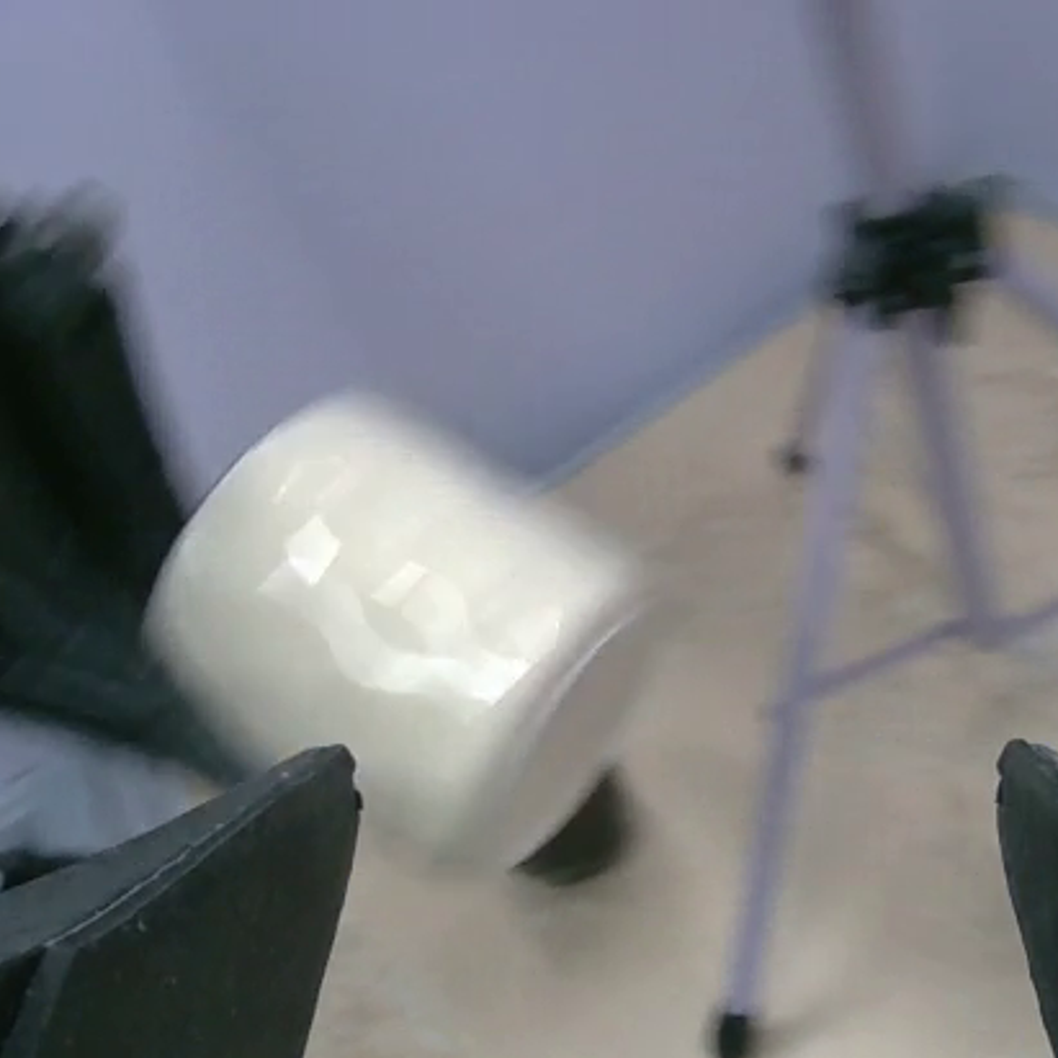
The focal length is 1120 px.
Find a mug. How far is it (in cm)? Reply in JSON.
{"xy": [392, 619], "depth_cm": 22.6}
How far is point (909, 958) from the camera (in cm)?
47.7
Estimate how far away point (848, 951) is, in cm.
48.9
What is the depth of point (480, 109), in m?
0.674
